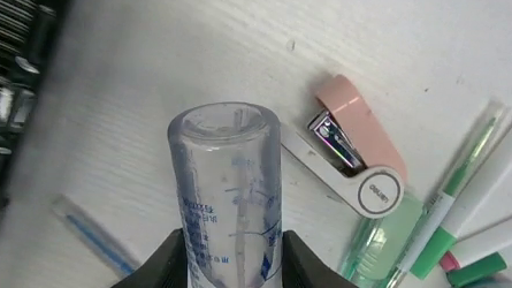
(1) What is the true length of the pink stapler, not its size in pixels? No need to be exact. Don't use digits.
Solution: Fifty-seven millimetres.
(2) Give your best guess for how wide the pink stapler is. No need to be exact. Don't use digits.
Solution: Thirty-seven millimetres.
